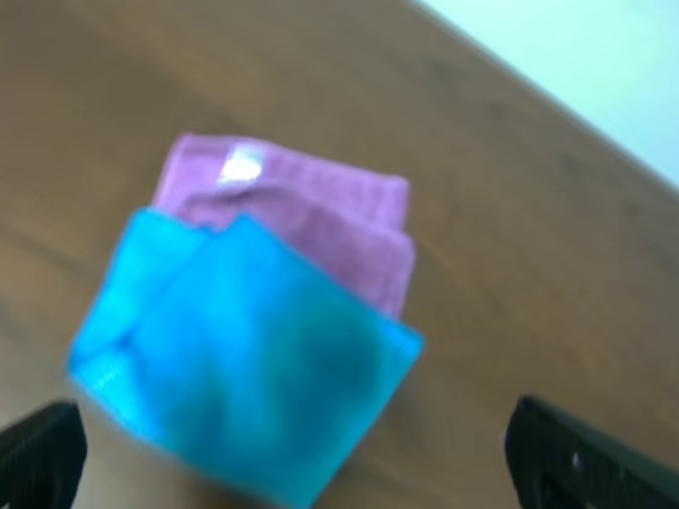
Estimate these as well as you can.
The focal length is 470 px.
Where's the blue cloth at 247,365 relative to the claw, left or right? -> Going by the photo, left.
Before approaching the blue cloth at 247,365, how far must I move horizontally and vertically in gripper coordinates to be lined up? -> Go 2.0 cm to the left and 8.7 cm down.
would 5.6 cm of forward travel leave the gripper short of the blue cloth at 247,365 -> Yep.
